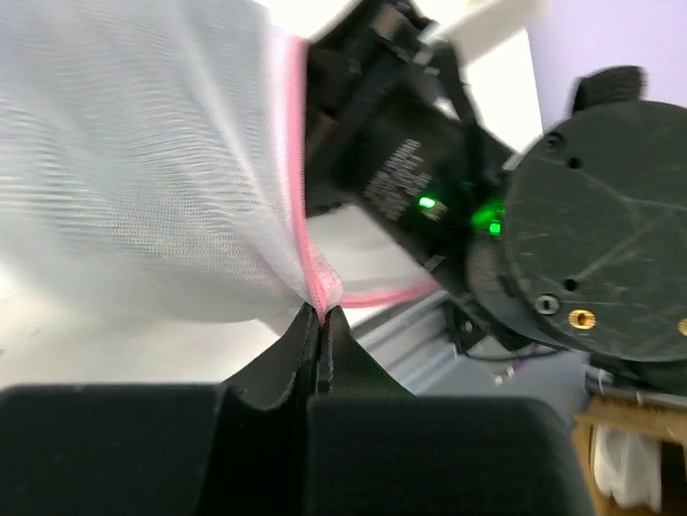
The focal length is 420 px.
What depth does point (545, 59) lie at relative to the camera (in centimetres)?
66.0

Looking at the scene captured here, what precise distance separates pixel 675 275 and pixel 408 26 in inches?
4.39

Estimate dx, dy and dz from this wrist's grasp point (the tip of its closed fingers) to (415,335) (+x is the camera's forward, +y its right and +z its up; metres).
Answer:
(0.295, 0.084, -0.061)

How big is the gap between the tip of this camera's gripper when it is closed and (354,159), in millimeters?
65

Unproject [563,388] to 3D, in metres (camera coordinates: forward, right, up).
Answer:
(0.683, 0.363, -0.209)

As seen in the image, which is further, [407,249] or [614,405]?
[614,405]

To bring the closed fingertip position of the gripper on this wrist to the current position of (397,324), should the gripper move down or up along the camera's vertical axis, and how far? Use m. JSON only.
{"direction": "down", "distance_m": 0.046}

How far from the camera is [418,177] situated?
163mm

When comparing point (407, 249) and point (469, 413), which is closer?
point (469, 413)

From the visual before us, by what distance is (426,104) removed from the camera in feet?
0.557

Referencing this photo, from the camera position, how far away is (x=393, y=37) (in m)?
0.145

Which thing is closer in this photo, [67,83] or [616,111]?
[616,111]

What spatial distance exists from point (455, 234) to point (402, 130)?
0.150 ft

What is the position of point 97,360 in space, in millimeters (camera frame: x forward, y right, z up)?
(252, -148, -60)

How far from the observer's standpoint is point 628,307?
10.9cm

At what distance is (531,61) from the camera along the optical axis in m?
0.647

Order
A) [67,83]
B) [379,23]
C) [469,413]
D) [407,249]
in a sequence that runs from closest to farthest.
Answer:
[469,413]
[379,23]
[407,249]
[67,83]

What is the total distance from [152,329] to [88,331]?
0.037 metres

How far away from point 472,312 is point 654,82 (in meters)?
0.607

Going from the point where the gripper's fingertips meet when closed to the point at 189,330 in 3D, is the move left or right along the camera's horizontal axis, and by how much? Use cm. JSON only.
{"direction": "left", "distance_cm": 9.9}

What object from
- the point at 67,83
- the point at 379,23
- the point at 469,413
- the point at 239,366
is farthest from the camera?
the point at 239,366

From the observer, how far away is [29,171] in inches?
8.28

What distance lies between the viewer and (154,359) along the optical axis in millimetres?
273

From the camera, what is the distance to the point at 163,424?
0.104ft

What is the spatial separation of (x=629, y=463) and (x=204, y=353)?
75.4 cm

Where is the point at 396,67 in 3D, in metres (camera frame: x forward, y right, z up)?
(0.150, 0.020, 0.069)

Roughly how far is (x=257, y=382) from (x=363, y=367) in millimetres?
22
